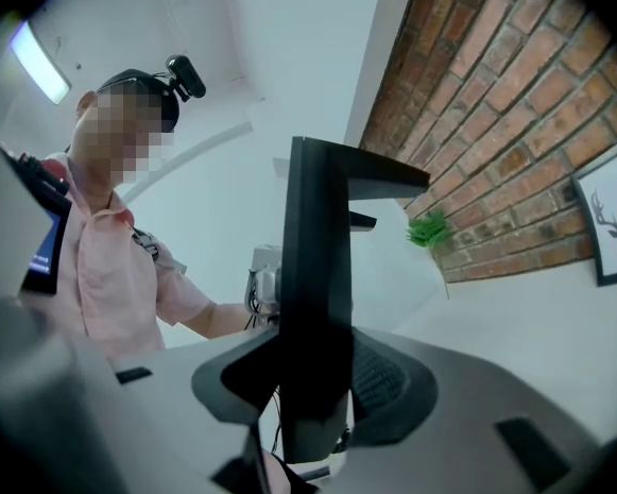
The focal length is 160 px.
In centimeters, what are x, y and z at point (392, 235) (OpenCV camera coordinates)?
(33.0, -4.6, 58.4)

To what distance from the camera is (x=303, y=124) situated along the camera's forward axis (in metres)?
0.668

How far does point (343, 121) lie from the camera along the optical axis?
0.445m

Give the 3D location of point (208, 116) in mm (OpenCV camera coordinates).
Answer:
(-796, -1026, 933)

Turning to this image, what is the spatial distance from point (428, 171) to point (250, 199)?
0.783m

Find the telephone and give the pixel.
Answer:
(313, 294)

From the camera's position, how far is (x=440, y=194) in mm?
408

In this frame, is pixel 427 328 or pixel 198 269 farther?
pixel 198 269

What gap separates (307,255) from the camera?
9.4 centimetres

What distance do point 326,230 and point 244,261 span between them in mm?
682

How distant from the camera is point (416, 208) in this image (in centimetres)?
52.9

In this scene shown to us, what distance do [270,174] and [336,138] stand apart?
0.436 m

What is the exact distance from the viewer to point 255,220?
29.74 inches

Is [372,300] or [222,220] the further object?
[222,220]

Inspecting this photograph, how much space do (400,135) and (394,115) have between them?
0.073 meters

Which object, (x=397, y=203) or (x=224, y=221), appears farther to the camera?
(x=224, y=221)

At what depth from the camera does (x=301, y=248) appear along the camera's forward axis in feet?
0.307

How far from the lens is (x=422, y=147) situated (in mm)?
383
